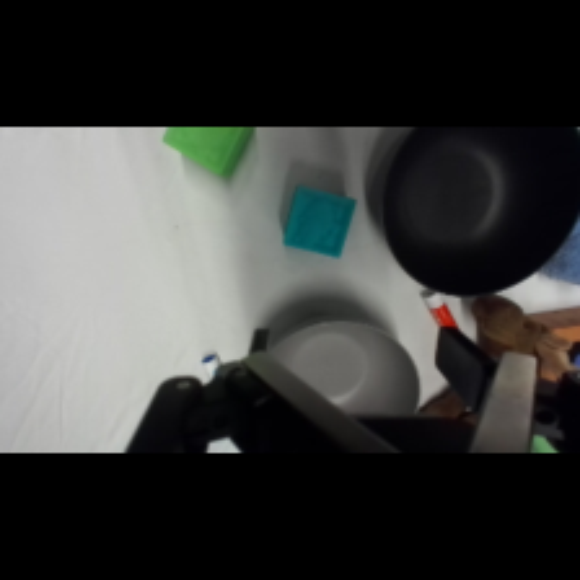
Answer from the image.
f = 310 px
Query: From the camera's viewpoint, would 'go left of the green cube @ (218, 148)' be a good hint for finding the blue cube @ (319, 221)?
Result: no
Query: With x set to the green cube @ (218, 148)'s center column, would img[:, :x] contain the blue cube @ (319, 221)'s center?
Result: no
